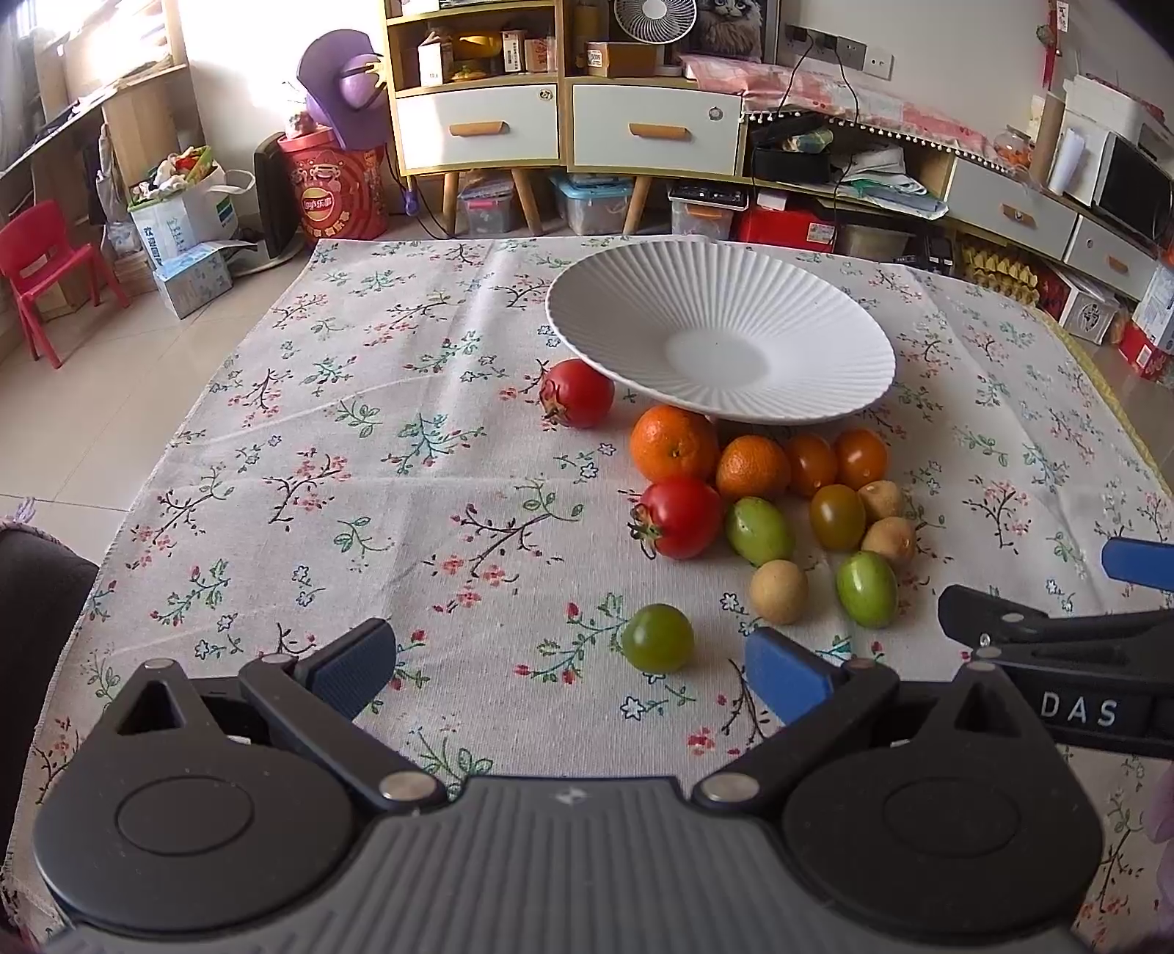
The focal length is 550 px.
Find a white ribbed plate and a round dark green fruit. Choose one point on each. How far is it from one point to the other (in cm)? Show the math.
White ribbed plate: pixel (715, 329), depth ≈ 34.6 cm
Round dark green fruit: pixel (658, 637), depth ≈ 19.9 cm
Difference across the image ≈ 17.8 cm
Depth difference = 34.6 - 19.9 = 14.7 cm
Straight-line distance = √(difference across the image² + depth difference²) = √(17.8² + 14.7²) = 23.1 cm
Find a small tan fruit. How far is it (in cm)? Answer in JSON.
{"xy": [776, 584], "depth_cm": 21.1}
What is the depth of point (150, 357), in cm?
100.6
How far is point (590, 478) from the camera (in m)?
0.275
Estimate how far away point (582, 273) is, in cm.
33.4
